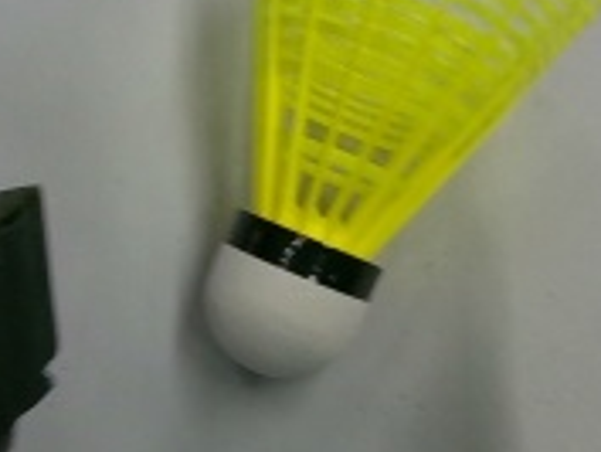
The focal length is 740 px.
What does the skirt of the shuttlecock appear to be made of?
The skirt appears to be made of plastic.
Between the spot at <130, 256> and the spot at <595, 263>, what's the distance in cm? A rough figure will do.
9cm.
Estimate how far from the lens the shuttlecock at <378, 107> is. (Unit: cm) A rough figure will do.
12cm.
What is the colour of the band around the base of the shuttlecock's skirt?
The band is black.
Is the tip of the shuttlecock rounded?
Yes, the tip of the shuttlecock is rounded.
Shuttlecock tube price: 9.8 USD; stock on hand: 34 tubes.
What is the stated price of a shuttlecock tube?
9.8 USD
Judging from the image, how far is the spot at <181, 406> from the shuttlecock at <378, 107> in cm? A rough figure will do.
6cm.
